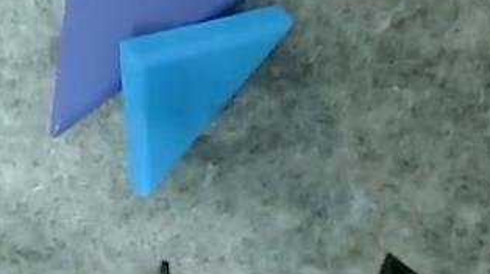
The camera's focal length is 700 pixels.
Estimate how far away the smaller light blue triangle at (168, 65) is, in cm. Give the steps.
True size ≈ 2.3 cm
Edges: (136, 38), (220, 109)
Size in the image = √((220 - 136)² + (109 - 38)²) = 110 px
Depth = focal length · true size / size in the image = 700 · 2.3 / 110 = 14.6 cm
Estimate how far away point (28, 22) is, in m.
0.149
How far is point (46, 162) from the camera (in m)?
0.153
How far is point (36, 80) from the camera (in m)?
0.151
